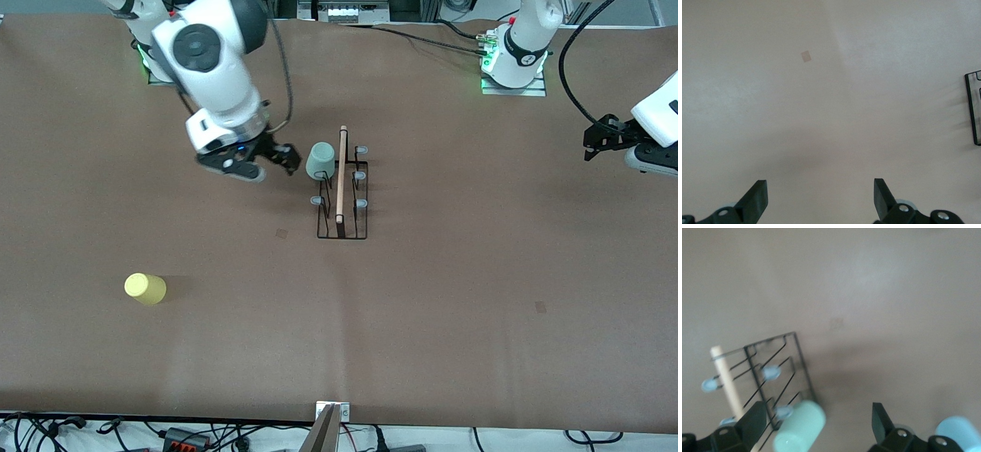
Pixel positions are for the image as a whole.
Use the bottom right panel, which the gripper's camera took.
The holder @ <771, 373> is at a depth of 10.9 in.
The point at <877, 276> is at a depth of 14.8 in.
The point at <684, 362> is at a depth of 18.1 in.
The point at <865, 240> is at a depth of 14.5 in.
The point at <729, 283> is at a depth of 16.3 in.
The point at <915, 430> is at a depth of 16.5 in.
